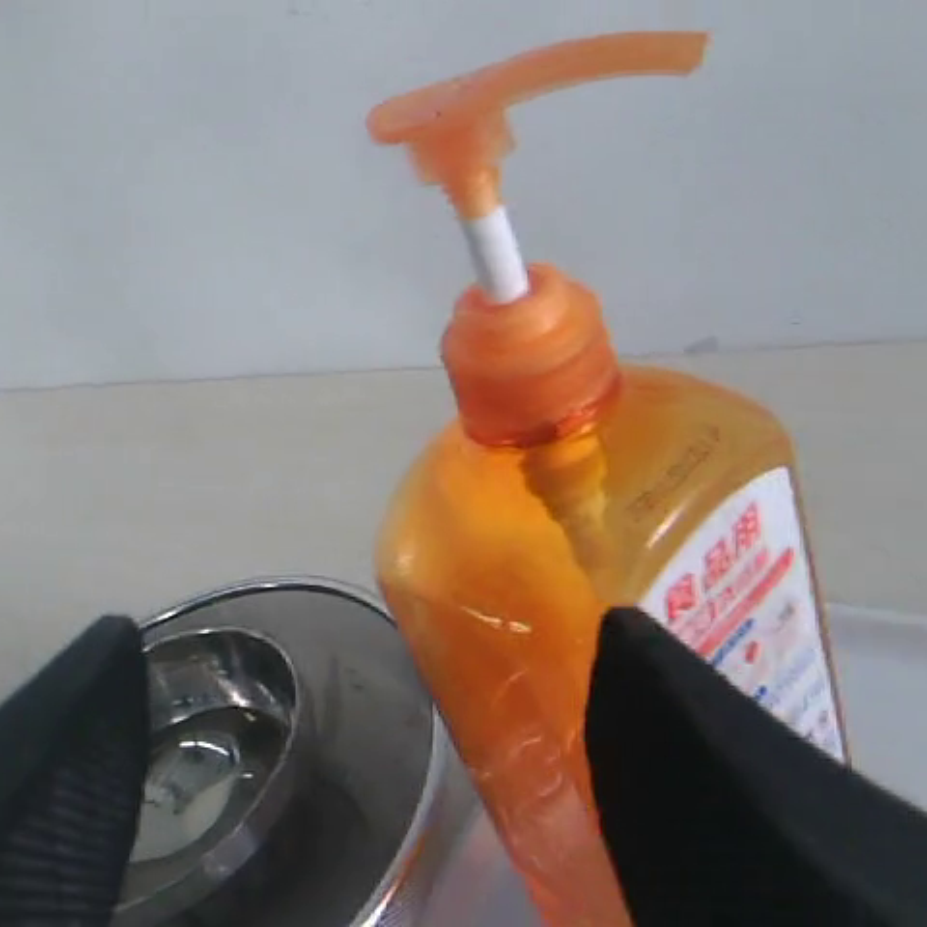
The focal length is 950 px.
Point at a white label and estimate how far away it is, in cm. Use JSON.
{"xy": [732, 593], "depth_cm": 21.2}
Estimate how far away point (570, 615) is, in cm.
19.3
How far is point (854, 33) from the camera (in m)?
0.499
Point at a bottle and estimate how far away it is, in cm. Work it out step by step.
Position in the image: (591, 481)
Edges: (383, 527), (788, 443)
Size in pixels = √((788 - 383)² + (527 - 443)²) = 414 px
True size ≈ 9.5 cm
Depth = focal length × true size / size in pixels = 950 × 9.5 / 414 = 21.8 cm
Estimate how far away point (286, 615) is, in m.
0.448
